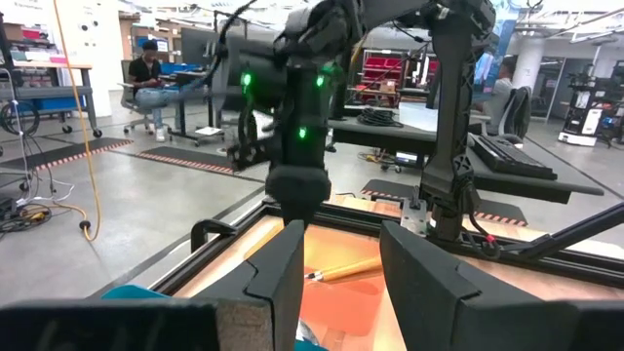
<question>Estimate the distance between the camera and the spot at pixel (271,20). Answer in meters.</question>
<answer>~5.11 m</answer>
<question>What's the z-distance of the spot at pixel (222,170) from the camera, in meters?</question>
<answer>~3.53 m</answer>
<question>Give an estimate of the distance between the spot at pixel (102,132) and the spot at pixel (490,170). Answer in meters.</question>
<answer>~5.18 m</answer>
<question>Work out how much farther the spot at pixel (47,188) lies from the camera than the spot at pixel (512,313) does. Answer in meters.</question>
<answer>~2.64 m</answer>
<question>Need the closer of the spot at pixel (490,170) and the spot at pixel (102,132) to the camera.</question>
<answer>The spot at pixel (490,170)</answer>
